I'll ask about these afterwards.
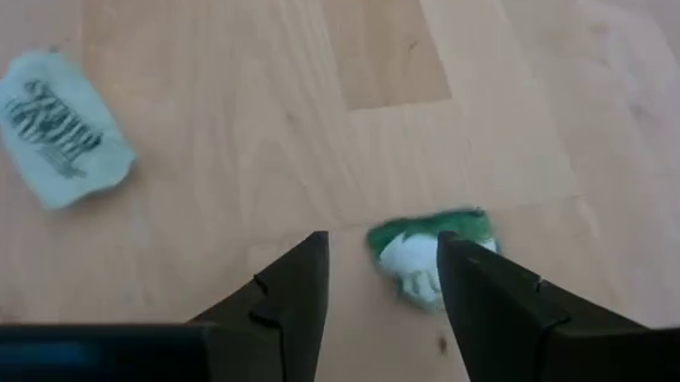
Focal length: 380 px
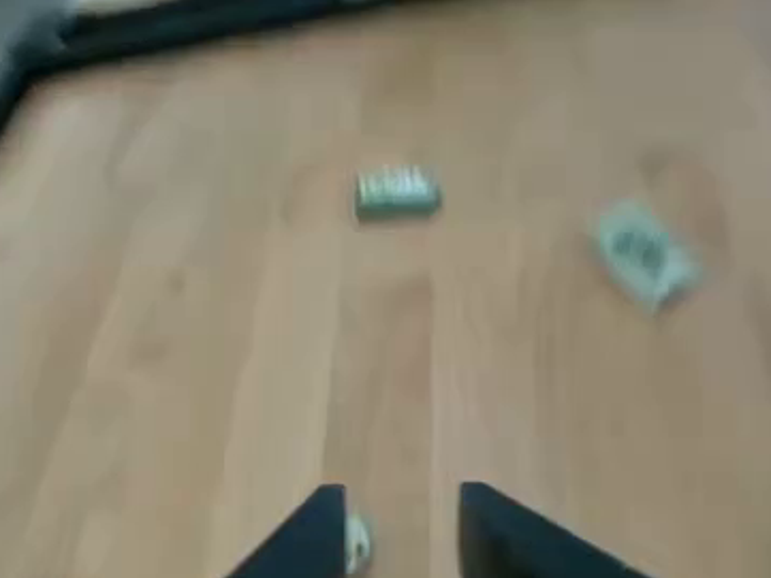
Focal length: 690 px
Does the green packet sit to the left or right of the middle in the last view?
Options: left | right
right
